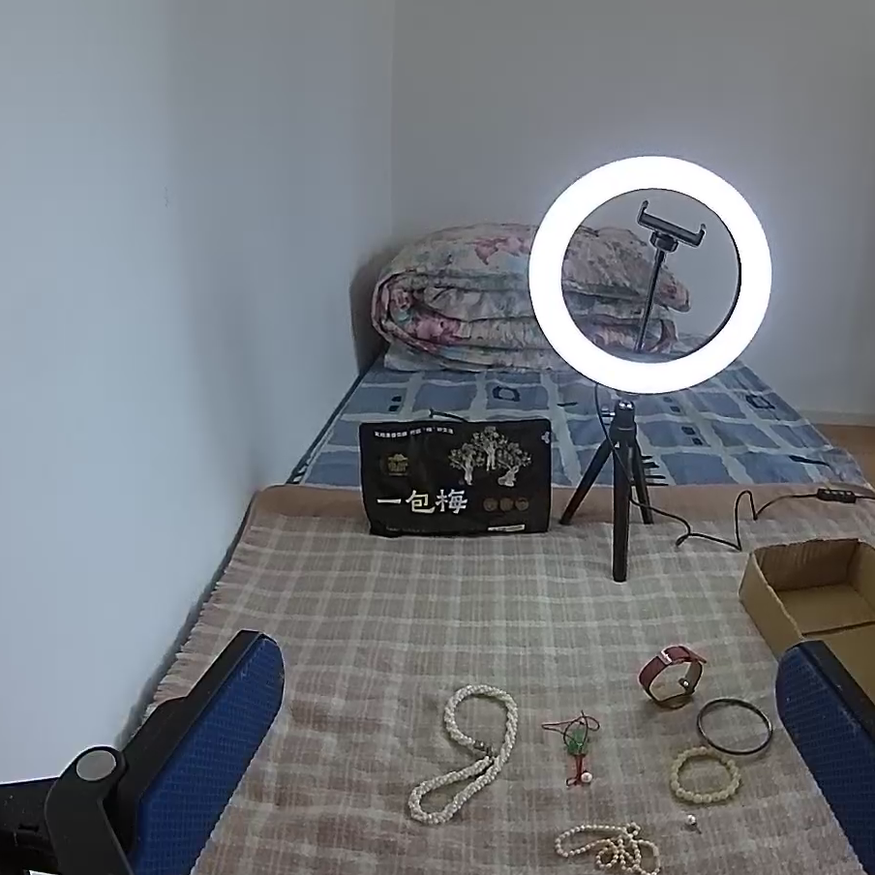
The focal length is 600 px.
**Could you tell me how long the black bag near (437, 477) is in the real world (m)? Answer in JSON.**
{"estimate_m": 0.237}

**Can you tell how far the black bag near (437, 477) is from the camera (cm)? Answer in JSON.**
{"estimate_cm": 73.5}

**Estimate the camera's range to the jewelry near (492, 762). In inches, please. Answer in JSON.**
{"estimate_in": 17.8}

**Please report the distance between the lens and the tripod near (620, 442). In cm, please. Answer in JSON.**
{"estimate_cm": 69.5}

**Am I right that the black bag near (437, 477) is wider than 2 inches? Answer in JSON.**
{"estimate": true}

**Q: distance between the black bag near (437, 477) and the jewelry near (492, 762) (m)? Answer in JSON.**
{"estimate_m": 0.374}

